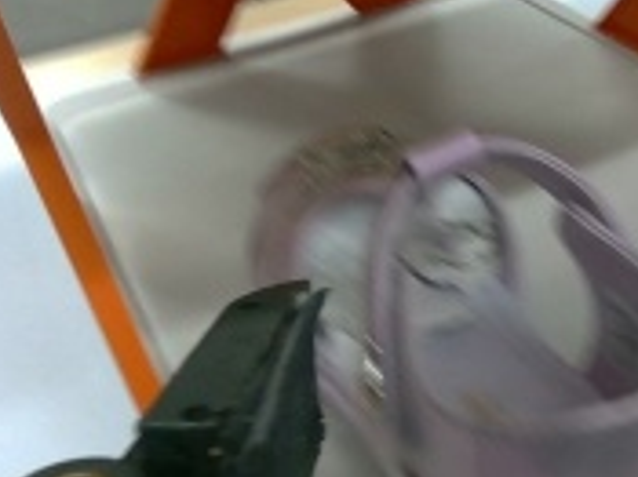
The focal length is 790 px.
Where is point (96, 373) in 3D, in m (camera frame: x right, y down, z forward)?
(-0.064, 0.040, 0.244)

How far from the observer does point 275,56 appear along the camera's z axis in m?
0.371

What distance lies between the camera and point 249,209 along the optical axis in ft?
0.927

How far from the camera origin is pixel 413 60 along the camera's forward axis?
0.354 m

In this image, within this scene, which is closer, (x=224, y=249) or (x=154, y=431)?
(x=154, y=431)

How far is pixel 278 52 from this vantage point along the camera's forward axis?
37.3 cm

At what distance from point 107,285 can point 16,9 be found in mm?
1610

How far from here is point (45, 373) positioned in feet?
0.811

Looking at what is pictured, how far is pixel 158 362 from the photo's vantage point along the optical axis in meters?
0.231

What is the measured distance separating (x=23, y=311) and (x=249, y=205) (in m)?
0.079

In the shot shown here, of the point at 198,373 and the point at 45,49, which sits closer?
the point at 198,373

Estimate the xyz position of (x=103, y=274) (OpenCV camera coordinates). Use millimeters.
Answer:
(-45, 8, 182)

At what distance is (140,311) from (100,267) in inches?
2.73

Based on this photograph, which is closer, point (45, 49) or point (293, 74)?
point (293, 74)

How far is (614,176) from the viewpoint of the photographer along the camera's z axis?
0.269 metres

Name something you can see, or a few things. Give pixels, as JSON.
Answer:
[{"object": "lilac sandal", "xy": [512, 373]}]

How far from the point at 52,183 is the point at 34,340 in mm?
95

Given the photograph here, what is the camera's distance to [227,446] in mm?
71
